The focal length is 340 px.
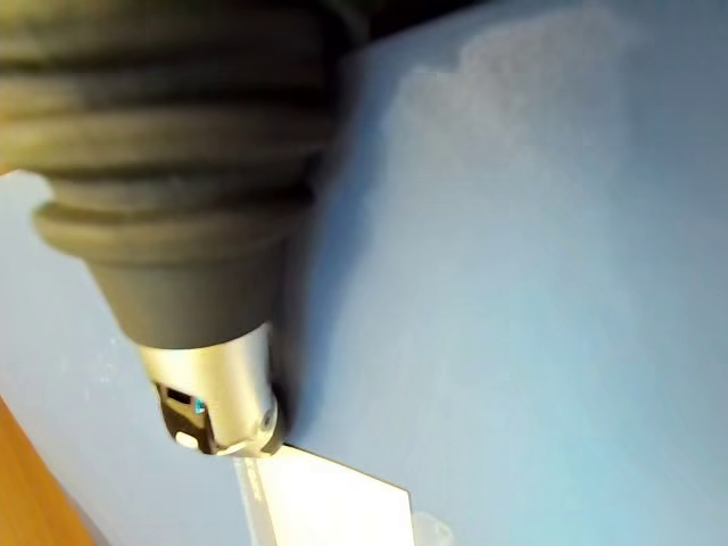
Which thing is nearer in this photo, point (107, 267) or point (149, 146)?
point (149, 146)

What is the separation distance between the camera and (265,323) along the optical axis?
169mm

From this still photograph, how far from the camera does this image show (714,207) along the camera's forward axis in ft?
0.386

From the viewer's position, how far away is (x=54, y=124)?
0.331 ft

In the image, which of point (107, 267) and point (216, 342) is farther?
point (216, 342)

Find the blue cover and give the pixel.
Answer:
(513, 286)

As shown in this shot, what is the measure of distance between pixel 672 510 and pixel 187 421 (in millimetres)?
245

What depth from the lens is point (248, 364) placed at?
0.568 ft

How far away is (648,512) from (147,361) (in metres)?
0.254

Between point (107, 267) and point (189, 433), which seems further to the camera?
point (189, 433)

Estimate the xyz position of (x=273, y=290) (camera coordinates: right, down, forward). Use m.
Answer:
(-0.039, 0.002, 0.162)

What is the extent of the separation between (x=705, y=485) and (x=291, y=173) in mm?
224

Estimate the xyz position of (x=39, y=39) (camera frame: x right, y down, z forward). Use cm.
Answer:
(-8.2, -6.4, 8.5)

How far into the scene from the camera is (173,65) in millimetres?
96

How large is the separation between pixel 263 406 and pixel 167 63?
0.528 ft

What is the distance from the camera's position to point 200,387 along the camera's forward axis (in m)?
0.169

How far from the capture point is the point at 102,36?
0.084 meters

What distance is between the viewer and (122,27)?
8.4 cm
